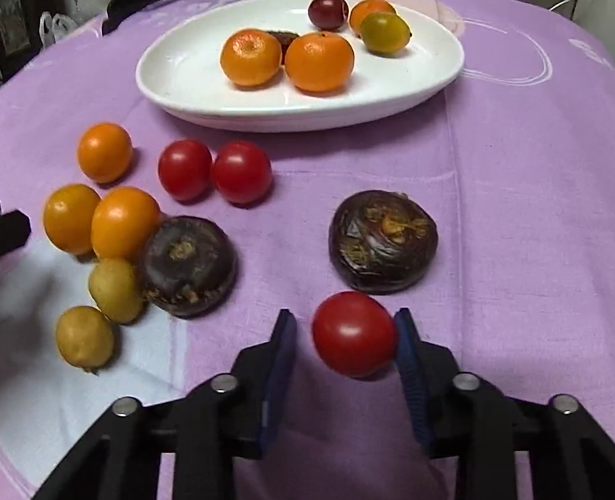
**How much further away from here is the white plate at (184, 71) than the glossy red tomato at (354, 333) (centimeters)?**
Roughly 13.9 centimetres.

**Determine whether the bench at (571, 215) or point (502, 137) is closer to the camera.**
The bench at (571, 215), it seems.

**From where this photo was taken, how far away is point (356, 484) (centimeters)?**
About 9.5 centimetres from the camera.

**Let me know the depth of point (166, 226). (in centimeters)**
Roughly 13.8 centimetres.

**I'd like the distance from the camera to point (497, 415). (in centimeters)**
I'd estimate 6.1 centimetres.

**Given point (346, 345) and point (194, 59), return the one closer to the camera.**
The nearer one is point (346, 345).

